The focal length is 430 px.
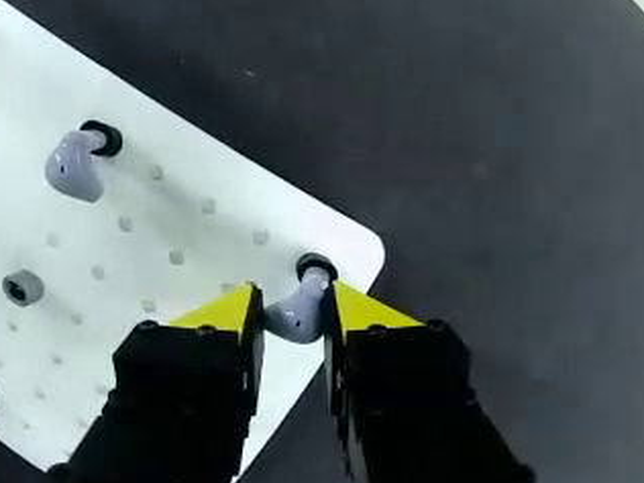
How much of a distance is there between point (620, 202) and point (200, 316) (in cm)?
18.9

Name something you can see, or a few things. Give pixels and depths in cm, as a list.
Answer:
- earbud [298, 306]: 10.9 cm

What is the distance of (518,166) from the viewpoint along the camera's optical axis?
15.9 centimetres

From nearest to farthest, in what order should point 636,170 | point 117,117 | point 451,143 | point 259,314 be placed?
1. point 259,314
2. point 117,117
3. point 451,143
4. point 636,170

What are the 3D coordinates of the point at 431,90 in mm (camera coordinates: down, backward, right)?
(-54, -148, 41)

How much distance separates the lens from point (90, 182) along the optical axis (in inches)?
3.96

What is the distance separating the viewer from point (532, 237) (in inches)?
6.43

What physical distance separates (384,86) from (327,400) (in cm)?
11.7

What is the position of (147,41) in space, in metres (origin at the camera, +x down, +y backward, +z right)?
(-0.067, -0.129, -0.061)

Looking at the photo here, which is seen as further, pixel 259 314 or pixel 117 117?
pixel 117 117

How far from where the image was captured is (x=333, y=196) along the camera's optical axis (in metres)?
0.147

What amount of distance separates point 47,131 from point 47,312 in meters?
0.064

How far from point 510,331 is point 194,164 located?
0.139 m

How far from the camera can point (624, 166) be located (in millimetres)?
171

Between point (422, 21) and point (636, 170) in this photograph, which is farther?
point (636, 170)

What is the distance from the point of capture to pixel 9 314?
0.127m

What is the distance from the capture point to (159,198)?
0.131 meters

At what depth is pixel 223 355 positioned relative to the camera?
0.082 m
